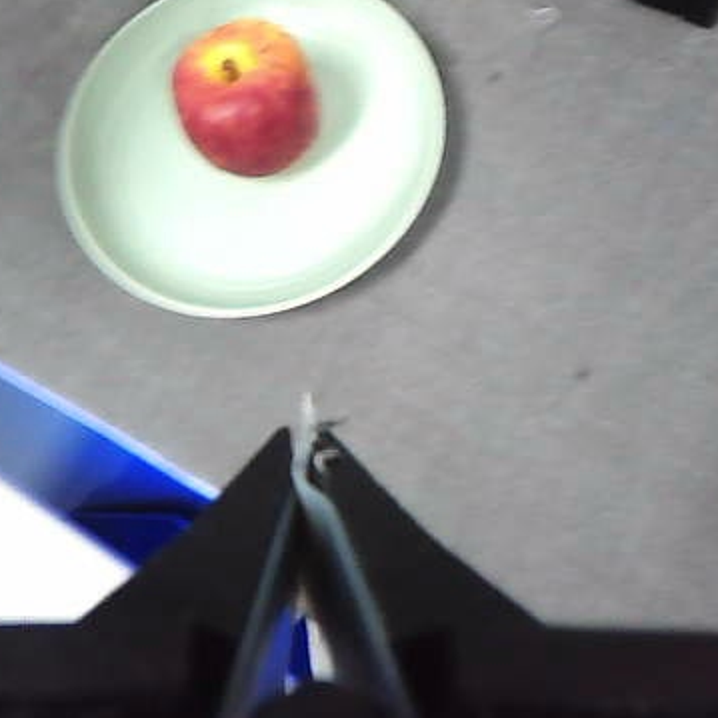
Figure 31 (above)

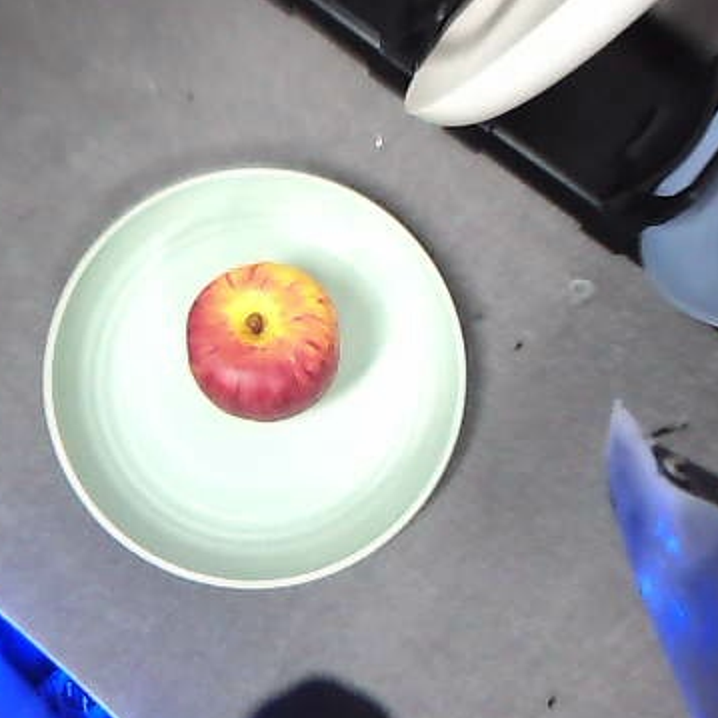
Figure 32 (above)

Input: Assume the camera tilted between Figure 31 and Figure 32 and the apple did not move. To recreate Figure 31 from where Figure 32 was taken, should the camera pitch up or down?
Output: down
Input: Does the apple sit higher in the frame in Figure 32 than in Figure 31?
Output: no
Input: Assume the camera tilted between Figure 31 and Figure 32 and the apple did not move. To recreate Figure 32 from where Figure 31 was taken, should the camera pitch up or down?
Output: up
